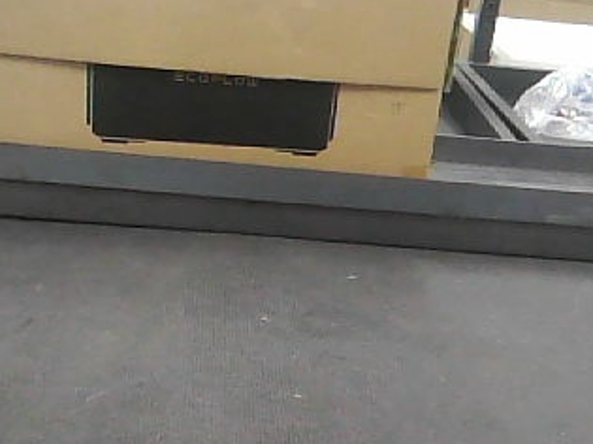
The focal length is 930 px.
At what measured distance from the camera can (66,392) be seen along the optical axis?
0.656 metres

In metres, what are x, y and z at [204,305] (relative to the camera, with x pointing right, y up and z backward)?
(-0.077, -0.072, -0.794)

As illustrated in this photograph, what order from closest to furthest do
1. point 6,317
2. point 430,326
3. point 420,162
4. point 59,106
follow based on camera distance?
point 6,317 < point 430,326 < point 59,106 < point 420,162

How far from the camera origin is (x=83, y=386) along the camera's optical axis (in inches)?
26.12

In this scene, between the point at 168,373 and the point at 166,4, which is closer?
the point at 168,373

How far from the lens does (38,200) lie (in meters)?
0.905

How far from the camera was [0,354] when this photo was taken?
691mm

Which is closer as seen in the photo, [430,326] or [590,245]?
[430,326]

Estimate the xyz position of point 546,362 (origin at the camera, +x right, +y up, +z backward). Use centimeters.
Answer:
(20.7, -11.7, -77.9)

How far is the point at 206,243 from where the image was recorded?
2.982 feet

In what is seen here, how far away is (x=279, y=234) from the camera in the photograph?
0.944m

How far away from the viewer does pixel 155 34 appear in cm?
86.8

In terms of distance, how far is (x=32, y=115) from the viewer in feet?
2.921

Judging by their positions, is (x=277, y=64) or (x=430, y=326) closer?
(x=430, y=326)

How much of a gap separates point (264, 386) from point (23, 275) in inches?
10.05

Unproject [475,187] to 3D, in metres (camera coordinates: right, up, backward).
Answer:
(0.178, 0.034, -0.934)

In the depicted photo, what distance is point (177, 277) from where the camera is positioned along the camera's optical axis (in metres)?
0.837

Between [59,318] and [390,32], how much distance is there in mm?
411

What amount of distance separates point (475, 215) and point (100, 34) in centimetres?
40.6

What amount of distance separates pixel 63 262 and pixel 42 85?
0.565ft

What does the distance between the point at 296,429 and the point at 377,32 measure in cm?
41.7

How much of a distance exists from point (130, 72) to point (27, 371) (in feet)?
1.084

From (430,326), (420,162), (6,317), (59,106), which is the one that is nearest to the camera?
(6,317)
